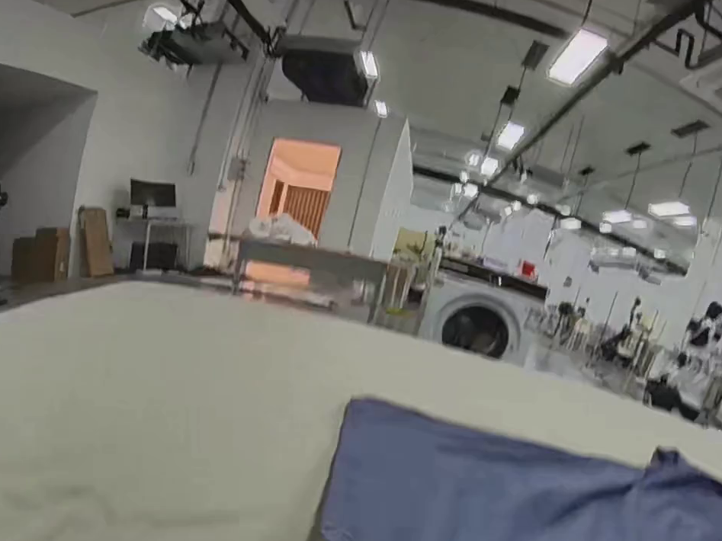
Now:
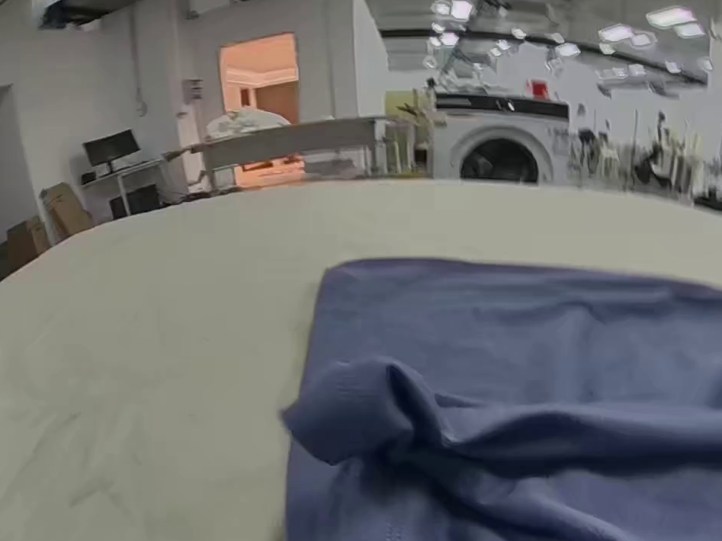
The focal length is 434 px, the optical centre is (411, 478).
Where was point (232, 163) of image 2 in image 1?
[253, 257]
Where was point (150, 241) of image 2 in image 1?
[215, 322]
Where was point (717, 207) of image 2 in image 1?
[658, 393]
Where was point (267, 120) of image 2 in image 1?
[299, 233]
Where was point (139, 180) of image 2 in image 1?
[164, 235]
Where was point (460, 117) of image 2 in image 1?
[456, 281]
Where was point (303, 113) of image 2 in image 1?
[325, 226]
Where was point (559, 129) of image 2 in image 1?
[535, 309]
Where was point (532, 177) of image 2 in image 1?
[502, 345]
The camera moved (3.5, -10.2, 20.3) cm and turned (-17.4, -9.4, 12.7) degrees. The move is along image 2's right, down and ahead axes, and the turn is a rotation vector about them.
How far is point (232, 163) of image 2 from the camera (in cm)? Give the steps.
In image 1: (253, 257)
Lens distortion: too large to triangulate
Estimated depth ~ 144.5 cm
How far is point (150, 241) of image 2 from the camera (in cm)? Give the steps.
In image 1: (215, 322)
Lens distortion: too large to triangulate
Estimated depth ~ 49.4 cm
